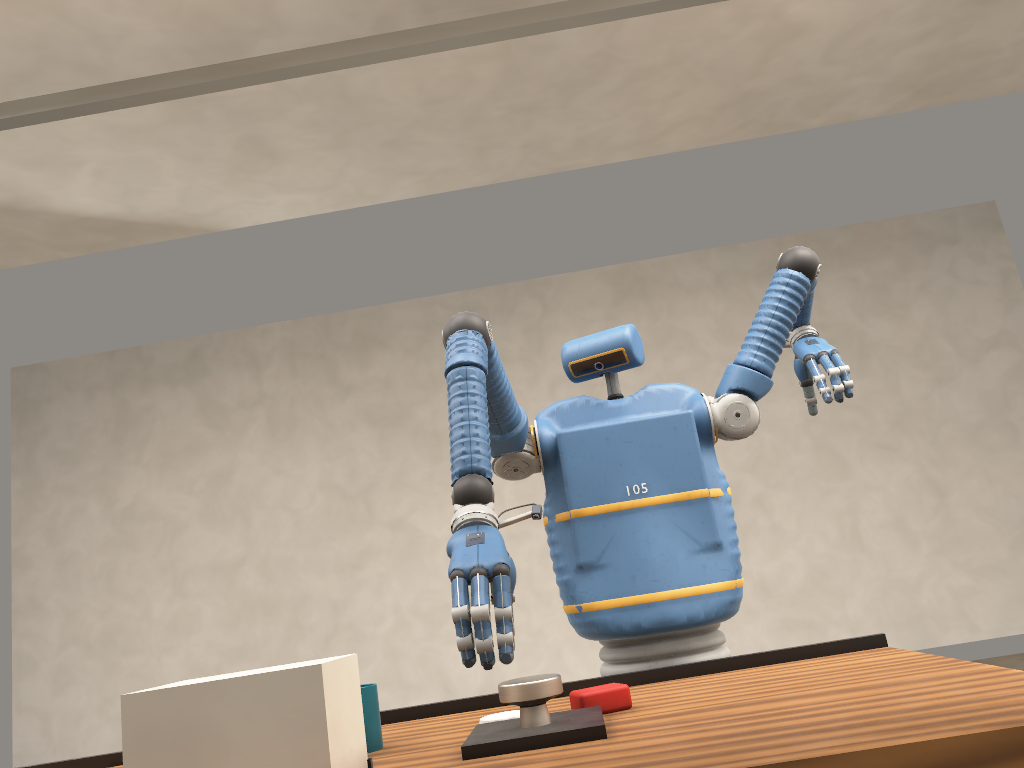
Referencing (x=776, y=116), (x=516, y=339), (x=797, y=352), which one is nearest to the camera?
(x=797, y=352)

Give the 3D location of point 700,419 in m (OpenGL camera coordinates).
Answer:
(0.478, -0.090, -2.135)

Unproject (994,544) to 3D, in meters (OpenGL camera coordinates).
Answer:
(4.736, -1.575, -8.265)

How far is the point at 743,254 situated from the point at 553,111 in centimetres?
402.7

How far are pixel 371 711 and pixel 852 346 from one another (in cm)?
842.3

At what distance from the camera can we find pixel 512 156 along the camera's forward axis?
6.344 m

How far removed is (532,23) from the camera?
444.8cm

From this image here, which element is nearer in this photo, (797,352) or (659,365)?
(797,352)

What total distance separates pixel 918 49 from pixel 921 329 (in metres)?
3.800

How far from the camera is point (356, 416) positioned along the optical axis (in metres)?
9.028

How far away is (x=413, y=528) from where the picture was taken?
8700 mm

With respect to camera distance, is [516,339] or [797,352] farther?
[516,339]

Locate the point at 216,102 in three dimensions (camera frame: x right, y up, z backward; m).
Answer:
(-1.814, 1.728, -5.168)

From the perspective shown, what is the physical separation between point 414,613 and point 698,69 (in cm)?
572.1

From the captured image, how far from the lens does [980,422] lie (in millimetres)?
8554

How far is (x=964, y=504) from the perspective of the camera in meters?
8.374

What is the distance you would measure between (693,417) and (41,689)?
29.097 ft

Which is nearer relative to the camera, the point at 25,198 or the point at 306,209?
the point at 25,198

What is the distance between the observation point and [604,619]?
1.972 meters

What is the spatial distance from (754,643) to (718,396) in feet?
22.207

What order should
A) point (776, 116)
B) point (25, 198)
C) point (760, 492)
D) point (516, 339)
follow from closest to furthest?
1. point (25, 198)
2. point (776, 116)
3. point (760, 492)
4. point (516, 339)

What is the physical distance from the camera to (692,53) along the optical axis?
543.3cm

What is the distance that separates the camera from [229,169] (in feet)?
19.419
